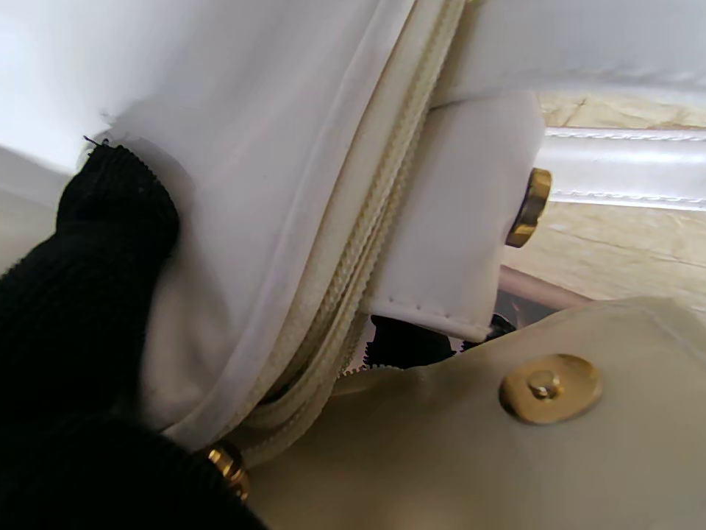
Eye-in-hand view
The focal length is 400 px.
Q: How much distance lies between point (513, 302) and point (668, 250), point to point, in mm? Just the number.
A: 225
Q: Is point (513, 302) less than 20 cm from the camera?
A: No.
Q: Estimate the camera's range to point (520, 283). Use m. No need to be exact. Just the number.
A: 0.52
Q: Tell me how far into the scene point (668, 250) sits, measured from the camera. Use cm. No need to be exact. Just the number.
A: 30
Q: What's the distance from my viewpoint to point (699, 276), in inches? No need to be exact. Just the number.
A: 13
